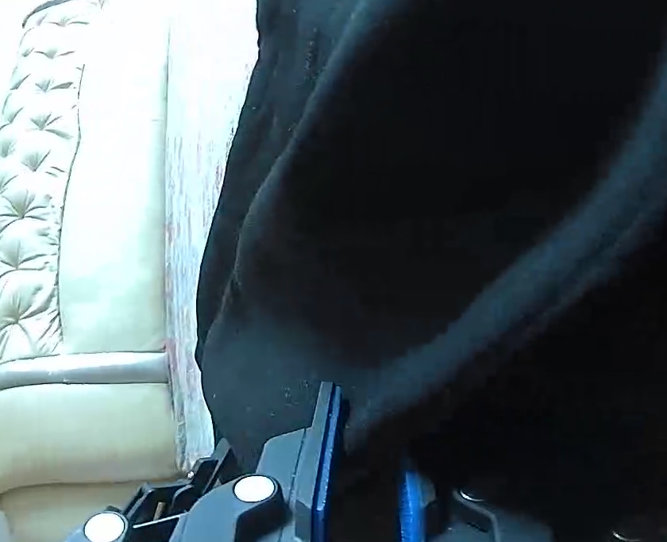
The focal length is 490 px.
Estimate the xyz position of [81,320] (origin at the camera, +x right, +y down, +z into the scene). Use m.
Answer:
(-0.609, 0.116, 1.064)

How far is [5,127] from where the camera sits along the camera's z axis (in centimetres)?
127.1

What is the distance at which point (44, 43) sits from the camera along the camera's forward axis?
4.519ft

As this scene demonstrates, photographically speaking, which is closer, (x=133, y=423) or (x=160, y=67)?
(x=133, y=423)

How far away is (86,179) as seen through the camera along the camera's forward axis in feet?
3.926

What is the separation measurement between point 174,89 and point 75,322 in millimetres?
620

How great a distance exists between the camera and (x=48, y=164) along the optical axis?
1223 millimetres

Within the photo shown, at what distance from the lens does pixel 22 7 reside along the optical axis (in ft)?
5.300

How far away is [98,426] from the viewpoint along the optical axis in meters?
0.962

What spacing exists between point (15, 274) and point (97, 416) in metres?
0.462

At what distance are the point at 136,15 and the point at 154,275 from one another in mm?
950

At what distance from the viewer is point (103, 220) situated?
1.157 m

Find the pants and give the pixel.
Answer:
(607, 116)

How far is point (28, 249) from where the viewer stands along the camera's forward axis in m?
1.128

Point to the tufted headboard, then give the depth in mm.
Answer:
(43,171), 1215 mm

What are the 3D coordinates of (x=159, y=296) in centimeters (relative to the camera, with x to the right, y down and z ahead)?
(-41.2, 5.9, 110.5)

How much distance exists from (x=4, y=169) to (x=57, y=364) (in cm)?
66.7
